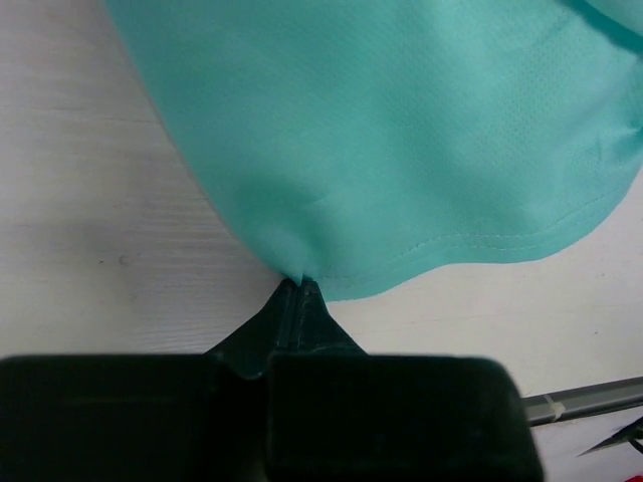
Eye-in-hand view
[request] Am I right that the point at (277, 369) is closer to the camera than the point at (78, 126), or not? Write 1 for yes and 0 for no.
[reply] 1
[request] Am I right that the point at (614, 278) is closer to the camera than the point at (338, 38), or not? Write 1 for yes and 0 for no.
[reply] 0
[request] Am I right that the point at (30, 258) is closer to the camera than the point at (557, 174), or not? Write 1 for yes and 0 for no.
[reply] 1
